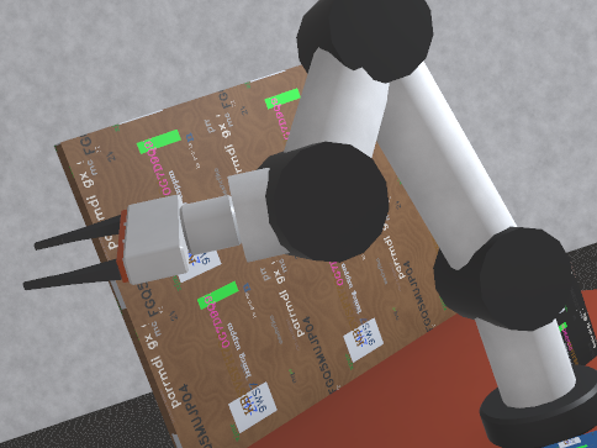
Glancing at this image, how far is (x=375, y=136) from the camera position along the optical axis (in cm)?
86.7

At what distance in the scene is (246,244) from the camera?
0.81 m

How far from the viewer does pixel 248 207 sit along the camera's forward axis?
808mm

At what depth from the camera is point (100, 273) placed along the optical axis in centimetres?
79.5

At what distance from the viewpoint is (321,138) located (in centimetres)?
82.9

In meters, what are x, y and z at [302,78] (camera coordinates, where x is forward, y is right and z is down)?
(1.380, 0.006, -0.212)

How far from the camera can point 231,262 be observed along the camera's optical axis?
127.1 centimetres

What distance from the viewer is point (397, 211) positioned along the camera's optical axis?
1.46 meters

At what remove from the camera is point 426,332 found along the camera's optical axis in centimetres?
146.7

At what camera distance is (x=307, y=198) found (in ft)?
2.59
